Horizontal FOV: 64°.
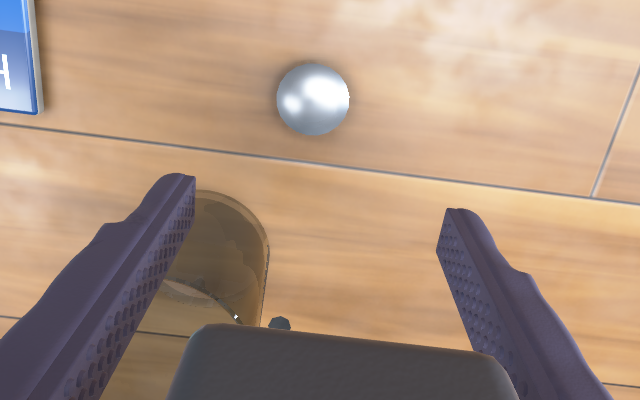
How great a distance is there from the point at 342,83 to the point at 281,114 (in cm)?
3.8

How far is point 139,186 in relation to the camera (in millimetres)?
311

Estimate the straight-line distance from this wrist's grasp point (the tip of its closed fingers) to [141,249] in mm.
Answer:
65

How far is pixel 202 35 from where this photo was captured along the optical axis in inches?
10.79

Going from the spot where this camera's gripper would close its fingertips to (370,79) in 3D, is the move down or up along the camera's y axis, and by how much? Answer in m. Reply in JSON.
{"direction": "up", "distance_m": 0.071}

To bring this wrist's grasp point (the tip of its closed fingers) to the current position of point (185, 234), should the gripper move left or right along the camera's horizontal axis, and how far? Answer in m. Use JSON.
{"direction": "left", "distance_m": 0.041}

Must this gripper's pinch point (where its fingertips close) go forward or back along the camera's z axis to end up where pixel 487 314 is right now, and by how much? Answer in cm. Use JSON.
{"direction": "back", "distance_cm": 4.8}

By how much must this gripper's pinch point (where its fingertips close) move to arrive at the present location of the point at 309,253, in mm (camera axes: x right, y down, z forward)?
(-6, 30, 160)

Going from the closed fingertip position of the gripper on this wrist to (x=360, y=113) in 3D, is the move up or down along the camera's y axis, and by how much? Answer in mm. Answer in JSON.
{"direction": "up", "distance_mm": 54}

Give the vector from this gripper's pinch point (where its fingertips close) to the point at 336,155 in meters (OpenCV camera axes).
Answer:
(0.010, -0.031, 0.132)

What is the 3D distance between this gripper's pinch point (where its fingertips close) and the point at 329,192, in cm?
14.3

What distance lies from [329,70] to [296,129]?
3.7cm

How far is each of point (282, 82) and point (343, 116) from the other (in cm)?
3.8

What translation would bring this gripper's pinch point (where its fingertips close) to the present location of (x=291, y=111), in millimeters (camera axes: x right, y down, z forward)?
(-15, -53, 110)

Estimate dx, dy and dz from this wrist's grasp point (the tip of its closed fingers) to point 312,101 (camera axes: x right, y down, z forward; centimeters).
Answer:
(-0.4, -5.8, 10.7)

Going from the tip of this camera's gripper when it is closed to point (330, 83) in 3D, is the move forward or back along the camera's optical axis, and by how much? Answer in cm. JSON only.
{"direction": "forward", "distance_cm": 10.4}

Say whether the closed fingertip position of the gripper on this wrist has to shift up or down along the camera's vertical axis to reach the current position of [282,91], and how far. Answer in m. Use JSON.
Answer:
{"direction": "up", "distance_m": 0.063}

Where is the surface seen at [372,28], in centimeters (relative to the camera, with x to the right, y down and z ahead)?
(2.8, -9.1, 27.1)

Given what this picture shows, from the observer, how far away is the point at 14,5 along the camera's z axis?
259 millimetres

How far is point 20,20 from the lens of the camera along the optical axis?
26.2 cm
